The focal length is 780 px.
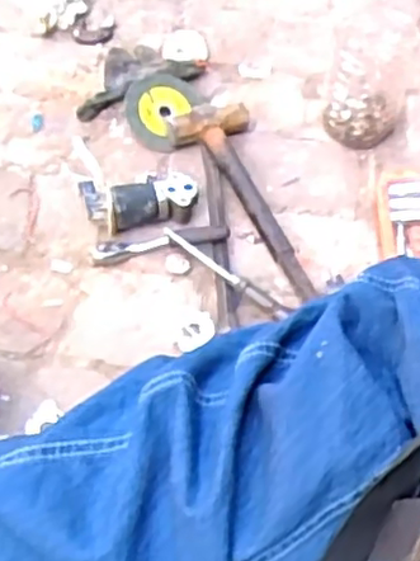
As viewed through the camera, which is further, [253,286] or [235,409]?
[253,286]

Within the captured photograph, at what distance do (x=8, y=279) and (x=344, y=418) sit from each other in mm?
539

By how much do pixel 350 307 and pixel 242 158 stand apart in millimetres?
552

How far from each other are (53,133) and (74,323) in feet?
0.854

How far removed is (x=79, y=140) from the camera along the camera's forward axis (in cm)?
95.1

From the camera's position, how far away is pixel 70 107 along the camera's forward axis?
970mm

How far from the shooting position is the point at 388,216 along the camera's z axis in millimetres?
886

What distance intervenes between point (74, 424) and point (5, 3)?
0.791 metres

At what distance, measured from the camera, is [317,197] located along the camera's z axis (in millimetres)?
916

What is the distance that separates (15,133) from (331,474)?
687mm

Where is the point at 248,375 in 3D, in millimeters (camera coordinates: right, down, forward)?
(21, 51, 429)

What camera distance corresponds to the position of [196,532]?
1.284 ft

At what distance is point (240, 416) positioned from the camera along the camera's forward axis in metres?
0.415

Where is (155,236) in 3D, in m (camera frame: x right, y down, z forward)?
(-0.059, -0.049, 0.861)

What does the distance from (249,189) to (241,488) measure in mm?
525

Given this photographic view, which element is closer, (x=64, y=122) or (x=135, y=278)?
(x=135, y=278)

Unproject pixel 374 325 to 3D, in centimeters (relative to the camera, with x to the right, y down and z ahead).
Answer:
(9.1, 2.5, 42.1)

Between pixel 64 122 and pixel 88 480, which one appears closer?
pixel 88 480

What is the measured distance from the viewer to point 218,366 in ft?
1.550

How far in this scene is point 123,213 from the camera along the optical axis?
0.852m

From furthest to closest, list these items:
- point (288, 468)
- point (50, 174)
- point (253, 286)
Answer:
point (50, 174) > point (253, 286) > point (288, 468)

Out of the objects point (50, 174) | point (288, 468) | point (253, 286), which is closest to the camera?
point (288, 468)

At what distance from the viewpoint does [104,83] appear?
0.986m
